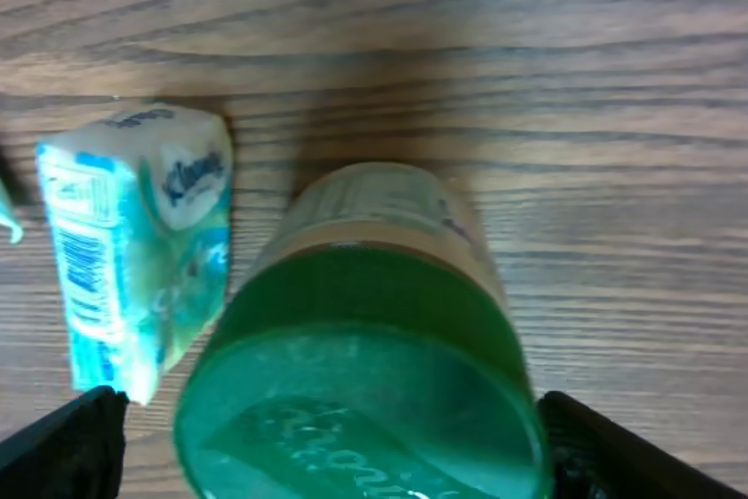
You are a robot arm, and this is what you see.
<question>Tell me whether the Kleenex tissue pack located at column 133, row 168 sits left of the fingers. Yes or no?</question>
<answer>Yes</answer>
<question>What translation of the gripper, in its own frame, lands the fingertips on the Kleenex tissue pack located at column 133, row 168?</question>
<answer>Left 0.045 m / up 0.047 m / forward 0.022 m</answer>
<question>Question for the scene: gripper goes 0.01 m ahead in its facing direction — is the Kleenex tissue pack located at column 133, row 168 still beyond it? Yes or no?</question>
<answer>Yes</answer>
